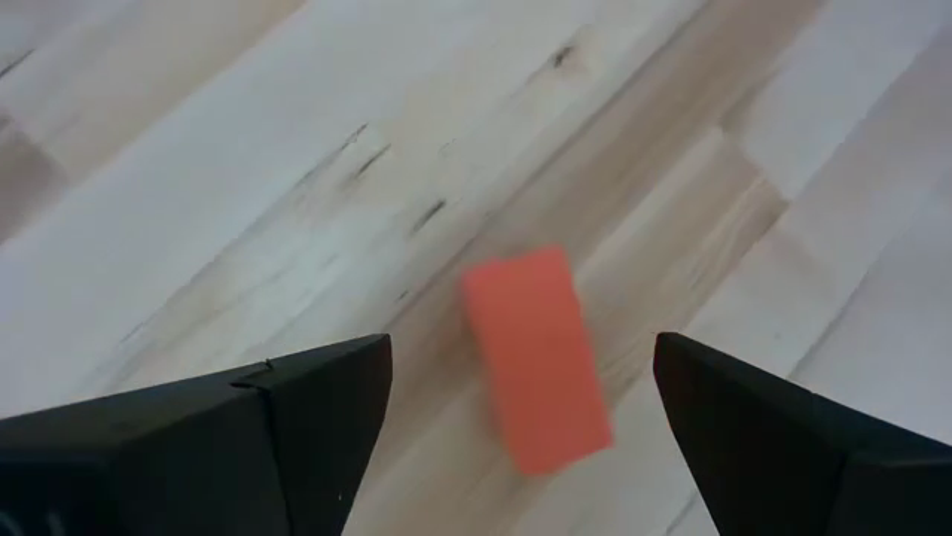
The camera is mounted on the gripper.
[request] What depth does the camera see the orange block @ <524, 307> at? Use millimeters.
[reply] 136
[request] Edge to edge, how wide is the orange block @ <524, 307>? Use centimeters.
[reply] 3.0
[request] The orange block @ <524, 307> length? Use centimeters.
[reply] 6.0
